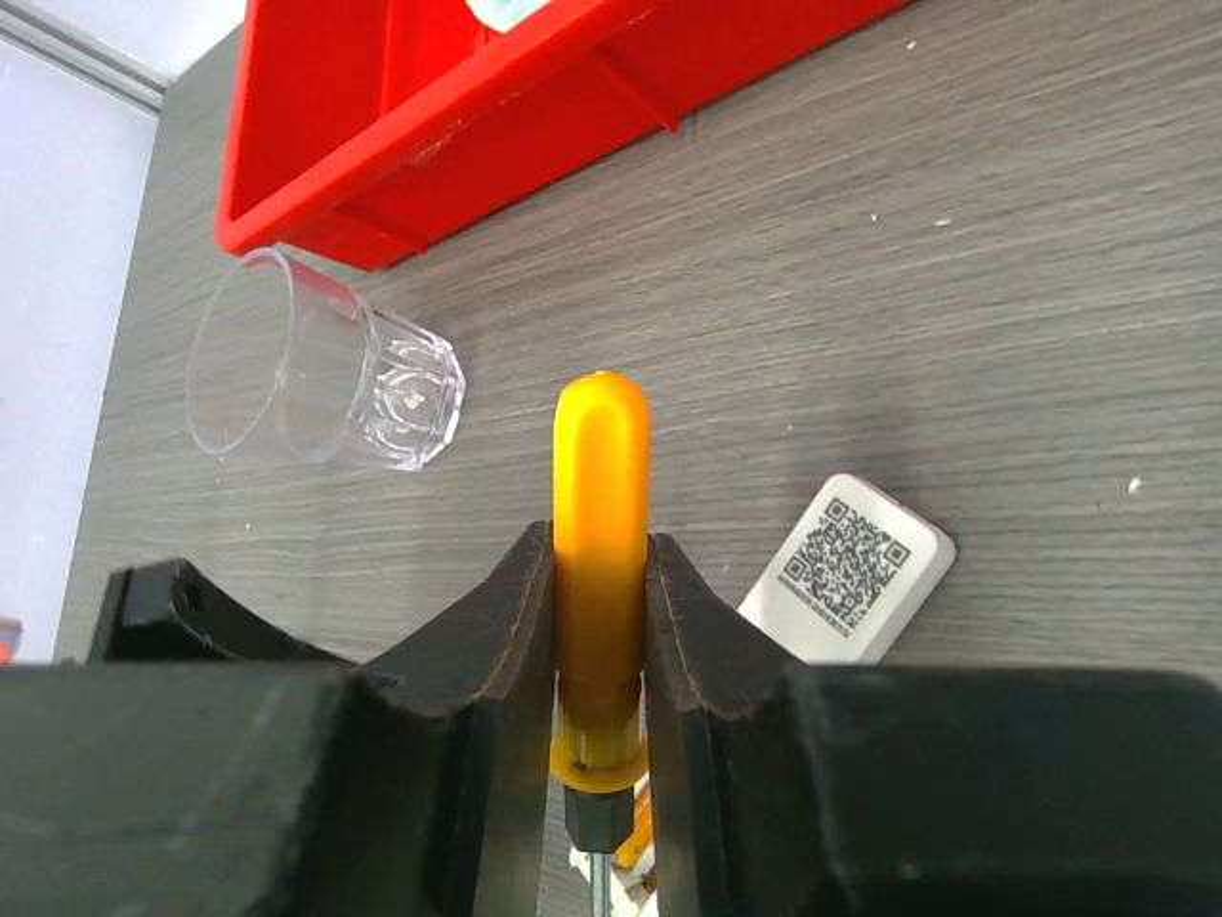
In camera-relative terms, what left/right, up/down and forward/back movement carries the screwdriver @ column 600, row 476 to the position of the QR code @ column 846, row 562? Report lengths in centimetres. Right: 6.3 cm, then down: 2.5 cm, then forward: 8.0 cm.
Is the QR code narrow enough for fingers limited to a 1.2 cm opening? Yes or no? No.
